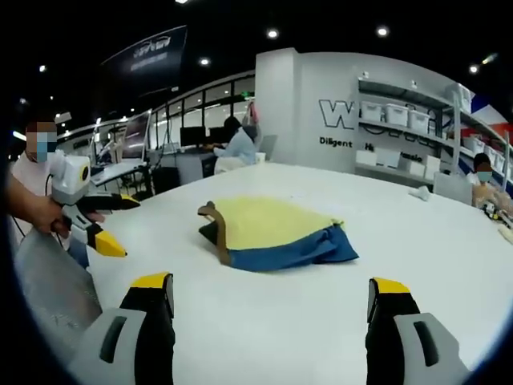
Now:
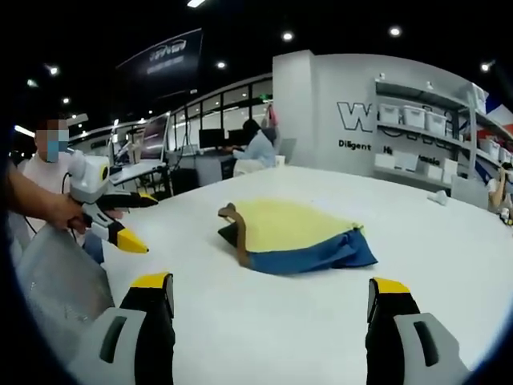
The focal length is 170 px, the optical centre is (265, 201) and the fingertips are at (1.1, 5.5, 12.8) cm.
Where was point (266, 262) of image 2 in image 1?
[247, 259]
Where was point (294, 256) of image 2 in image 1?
[275, 252]
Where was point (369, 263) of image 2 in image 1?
[350, 258]
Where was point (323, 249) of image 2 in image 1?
[303, 245]
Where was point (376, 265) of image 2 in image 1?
[357, 259]
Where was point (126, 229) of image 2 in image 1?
[104, 232]
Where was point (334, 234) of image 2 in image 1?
[314, 230]
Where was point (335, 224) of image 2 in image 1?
[315, 221]
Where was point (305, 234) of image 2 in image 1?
[286, 231]
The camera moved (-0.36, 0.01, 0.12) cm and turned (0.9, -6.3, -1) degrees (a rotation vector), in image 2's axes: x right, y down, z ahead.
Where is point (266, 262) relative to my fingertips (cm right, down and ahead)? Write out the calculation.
In image 1: (247, 259)
Lens distortion: small
Without the rotation = (247, 259) rotated by (-0.9, 6.3, 1) degrees = (265, 261)
Parallax in x = 265 - 266 = -1 px, too small to triangulate
Estimated depth ≈ 28.0 cm
Right of the camera ≈ 0.1 cm
Down from the camera ≈ 10.6 cm
Offset = (right, down, depth) - fingertips = (0.1, 10.6, 28.0) - (1.1, 5.5, 12.8) = (-1.0, 5.1, 15.2) cm
Between the fingers? no
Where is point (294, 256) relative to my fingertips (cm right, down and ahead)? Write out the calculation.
In image 1: (275, 252)
Lens distortion: small
Without the rotation = (275, 252) rotated by (-0.9, 6.3, 1) degrees = (293, 256)
Parallax in x = 293 - 294 = -1 px, too small to triangulate
Estimated depth ≈ 29.3 cm
Right of the camera ≈ 5.2 cm
Down from the camera ≈ 10.0 cm
Offset = (right, down, depth) - fingertips = (5.2, 10.0, 29.3) - (1.1, 5.5, 12.8) = (4.1, 4.5, 16.5) cm
Between the fingers? no
